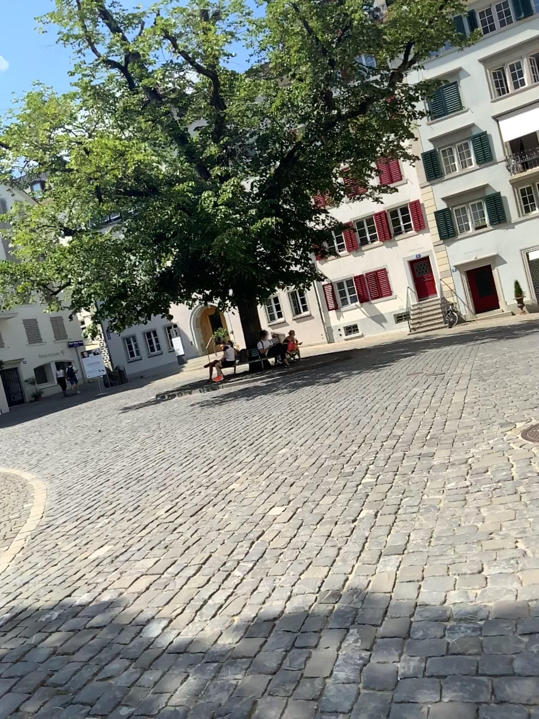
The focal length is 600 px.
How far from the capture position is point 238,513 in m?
4.61

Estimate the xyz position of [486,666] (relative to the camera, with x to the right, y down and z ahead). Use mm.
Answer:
(786, 1126, 2195)

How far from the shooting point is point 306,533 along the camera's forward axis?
12.7 feet

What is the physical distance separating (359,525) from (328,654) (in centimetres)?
137

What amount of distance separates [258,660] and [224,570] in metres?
1.05

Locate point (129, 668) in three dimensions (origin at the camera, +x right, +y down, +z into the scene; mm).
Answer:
(-649, 1428, 2760)

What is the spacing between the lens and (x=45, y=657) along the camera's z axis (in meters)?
3.01

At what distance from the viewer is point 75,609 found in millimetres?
3453

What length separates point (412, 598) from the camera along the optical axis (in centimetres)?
279

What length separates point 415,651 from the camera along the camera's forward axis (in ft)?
7.77

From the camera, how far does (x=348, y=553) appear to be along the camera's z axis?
11.3ft

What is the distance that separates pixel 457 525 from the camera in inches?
137

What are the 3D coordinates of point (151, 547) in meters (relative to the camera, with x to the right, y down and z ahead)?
(-0.85, 1.36, 4.28)

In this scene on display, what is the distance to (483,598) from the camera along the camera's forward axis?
266cm
